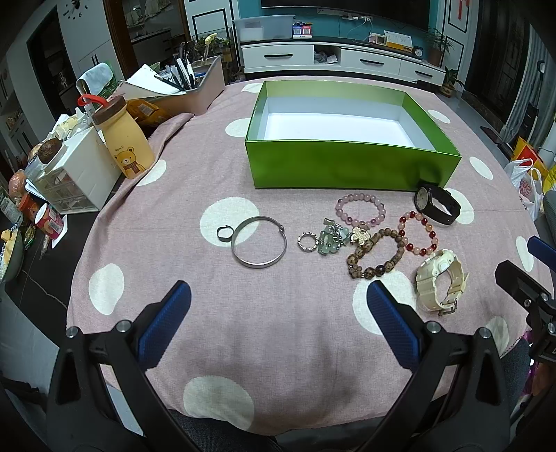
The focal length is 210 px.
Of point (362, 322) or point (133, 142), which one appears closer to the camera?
point (362, 322)

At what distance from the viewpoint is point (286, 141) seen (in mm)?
208

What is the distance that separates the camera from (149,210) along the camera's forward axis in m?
0.26

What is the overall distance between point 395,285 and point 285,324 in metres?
0.12

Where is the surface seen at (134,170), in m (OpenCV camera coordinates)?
(-0.247, -0.086, 0.300)

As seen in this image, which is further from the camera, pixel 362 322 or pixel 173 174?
pixel 173 174

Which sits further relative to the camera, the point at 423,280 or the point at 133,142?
the point at 133,142

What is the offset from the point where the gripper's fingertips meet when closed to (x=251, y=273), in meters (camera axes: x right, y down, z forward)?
(-0.026, 0.018, 0.078)

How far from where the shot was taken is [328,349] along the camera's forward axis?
0.16 meters

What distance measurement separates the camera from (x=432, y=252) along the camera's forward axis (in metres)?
0.20

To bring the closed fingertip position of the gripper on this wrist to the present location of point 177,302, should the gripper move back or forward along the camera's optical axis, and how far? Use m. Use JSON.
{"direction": "back", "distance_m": 0.040}

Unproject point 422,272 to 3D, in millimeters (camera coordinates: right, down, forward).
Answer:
(144, 52, 174)

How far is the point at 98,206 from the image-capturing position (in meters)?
0.27

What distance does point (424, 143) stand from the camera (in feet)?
0.91

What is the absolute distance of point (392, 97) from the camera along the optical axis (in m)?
0.32

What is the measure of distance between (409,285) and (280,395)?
166mm

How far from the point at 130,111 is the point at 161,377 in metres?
0.46

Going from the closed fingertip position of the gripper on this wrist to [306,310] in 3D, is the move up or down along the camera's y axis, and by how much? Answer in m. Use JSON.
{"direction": "down", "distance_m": 0.048}

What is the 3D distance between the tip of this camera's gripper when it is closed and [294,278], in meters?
0.08

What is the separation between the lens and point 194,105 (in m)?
0.39

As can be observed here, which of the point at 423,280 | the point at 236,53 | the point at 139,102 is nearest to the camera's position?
the point at 423,280

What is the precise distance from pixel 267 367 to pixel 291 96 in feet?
1.33

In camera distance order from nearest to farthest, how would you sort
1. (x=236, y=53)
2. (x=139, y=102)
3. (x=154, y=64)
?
(x=139, y=102)
(x=154, y=64)
(x=236, y=53)

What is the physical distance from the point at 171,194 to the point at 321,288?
233 millimetres

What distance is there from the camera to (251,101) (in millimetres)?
430

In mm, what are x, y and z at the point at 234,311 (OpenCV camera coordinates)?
(-41, 86, 187)

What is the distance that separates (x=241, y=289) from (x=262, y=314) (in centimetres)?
3.2
